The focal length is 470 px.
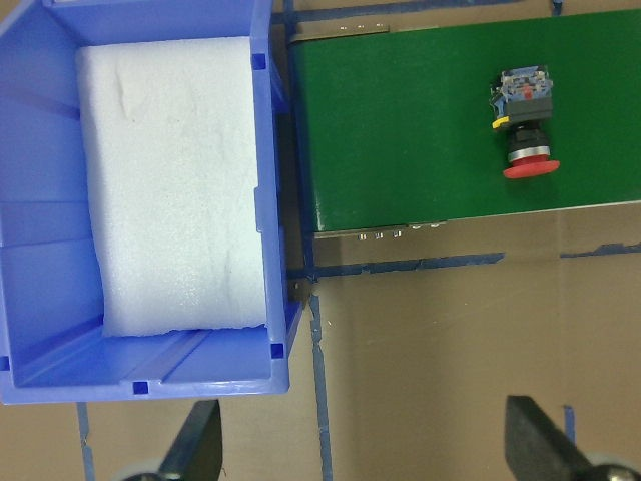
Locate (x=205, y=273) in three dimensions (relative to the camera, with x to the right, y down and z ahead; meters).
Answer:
(-0.115, 0.030, 0.436)

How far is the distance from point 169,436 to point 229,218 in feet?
0.786

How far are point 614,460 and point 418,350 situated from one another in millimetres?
238

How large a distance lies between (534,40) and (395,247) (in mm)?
208

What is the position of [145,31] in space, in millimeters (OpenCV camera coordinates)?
(-163, -186, 414)

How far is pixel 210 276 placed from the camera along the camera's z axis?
1.433 feet

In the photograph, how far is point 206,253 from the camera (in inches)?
17.11

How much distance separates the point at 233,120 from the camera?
422mm

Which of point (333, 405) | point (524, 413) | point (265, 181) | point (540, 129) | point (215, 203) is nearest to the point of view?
point (524, 413)

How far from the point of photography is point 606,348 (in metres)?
0.460

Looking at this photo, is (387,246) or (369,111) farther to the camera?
(387,246)

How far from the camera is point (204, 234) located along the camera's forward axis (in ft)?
1.420

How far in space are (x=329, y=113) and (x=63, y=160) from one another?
0.236 meters

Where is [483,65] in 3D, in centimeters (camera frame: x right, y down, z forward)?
(12.4, -14.1, 37.7)

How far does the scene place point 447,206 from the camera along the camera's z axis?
1.274 feet

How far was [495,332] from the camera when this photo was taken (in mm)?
459

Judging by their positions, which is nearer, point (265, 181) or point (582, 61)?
point (265, 181)

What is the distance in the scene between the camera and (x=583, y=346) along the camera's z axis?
460mm

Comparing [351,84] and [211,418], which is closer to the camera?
[211,418]

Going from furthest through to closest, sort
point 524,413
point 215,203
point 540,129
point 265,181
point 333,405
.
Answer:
point 333,405
point 215,203
point 540,129
point 265,181
point 524,413

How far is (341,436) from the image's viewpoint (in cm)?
48.0

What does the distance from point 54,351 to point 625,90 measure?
505 mm

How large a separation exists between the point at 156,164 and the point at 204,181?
1.83 inches
